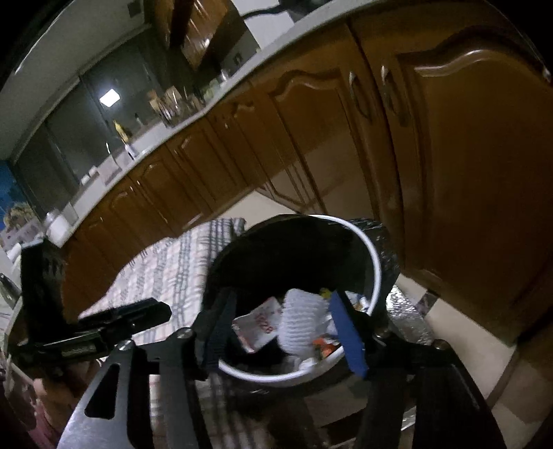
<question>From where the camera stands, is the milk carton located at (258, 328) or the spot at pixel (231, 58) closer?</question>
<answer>That's the milk carton located at (258, 328).</answer>
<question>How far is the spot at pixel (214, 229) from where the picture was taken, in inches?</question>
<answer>That's 17.6 inches.</answer>
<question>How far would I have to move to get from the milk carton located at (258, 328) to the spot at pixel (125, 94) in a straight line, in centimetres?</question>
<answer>Roughly 238.4 centimetres in a straight line.</answer>
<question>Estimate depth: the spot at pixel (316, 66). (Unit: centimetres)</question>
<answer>Close to 33.5 centimetres.</answer>
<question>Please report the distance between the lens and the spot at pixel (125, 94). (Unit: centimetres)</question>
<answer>130.8 centimetres or so.</answer>
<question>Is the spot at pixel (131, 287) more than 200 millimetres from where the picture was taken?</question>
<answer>yes</answer>
